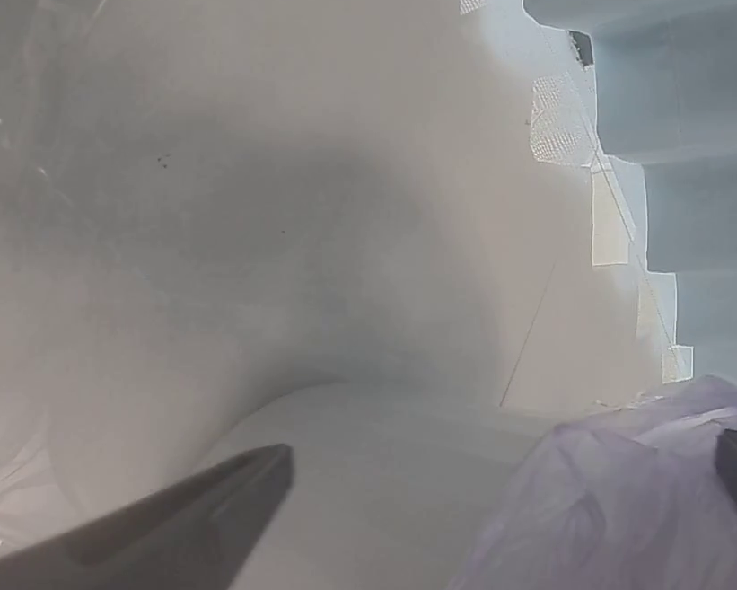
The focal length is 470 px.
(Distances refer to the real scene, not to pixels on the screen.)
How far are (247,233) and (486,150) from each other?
8.09 inches

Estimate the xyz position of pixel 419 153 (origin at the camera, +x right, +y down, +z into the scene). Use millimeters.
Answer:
(32, -92, 295)

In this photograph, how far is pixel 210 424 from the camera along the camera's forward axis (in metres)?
0.218

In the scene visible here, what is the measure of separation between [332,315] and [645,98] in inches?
13.90

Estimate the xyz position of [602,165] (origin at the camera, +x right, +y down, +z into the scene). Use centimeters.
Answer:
(27.4, -15.0, 48.5)

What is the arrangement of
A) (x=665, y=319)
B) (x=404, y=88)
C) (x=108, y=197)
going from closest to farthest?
(x=108, y=197) → (x=404, y=88) → (x=665, y=319)

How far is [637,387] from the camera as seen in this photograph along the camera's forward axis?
1.950 ft

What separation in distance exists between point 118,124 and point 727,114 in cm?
44.1

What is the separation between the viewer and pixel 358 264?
0.269m

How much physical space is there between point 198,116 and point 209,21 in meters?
0.047

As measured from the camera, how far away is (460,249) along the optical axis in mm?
328

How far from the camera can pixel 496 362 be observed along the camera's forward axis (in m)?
0.360

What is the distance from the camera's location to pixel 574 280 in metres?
0.449

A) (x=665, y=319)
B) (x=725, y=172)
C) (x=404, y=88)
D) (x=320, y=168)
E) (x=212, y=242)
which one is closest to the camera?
(x=212, y=242)

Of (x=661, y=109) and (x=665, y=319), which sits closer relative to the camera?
(x=661, y=109)

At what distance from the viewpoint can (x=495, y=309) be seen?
357 mm

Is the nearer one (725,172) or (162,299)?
(162,299)

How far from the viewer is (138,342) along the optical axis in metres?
0.196

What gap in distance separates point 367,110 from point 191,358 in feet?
0.544

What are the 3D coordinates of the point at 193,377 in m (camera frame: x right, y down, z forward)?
(-0.079, 0.038, 0.212)

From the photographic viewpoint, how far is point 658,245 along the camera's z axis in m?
0.499

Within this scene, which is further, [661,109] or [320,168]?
[661,109]

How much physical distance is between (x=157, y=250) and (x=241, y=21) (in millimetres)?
117
